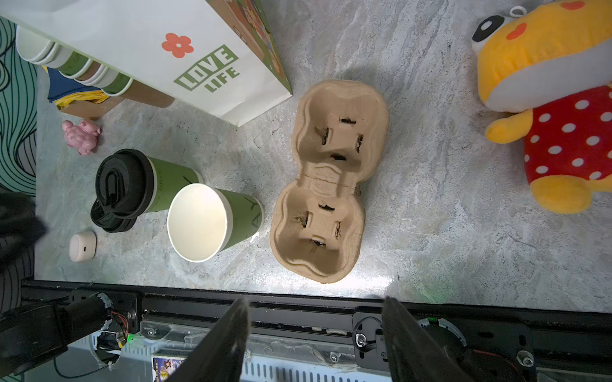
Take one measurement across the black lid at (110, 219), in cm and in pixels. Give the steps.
True span ≈ 8.0 cm
Edge pixels: (91, 210), (129, 229)
Span in the image = √((129 − 91)² + (229 − 210)²) = 42 px
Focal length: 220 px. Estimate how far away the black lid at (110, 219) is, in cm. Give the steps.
Distance = focal length × true span ÷ span in the image = 220 × 8.0 ÷ 42 = 41.9 cm
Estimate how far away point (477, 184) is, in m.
0.268
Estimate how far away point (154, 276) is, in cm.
41.4
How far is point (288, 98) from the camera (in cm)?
34.7
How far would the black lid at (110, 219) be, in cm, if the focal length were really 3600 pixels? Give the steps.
Distance = focal length × true span ÷ span in the image = 3600 × 8.0 ÷ 42 = 685.7 cm
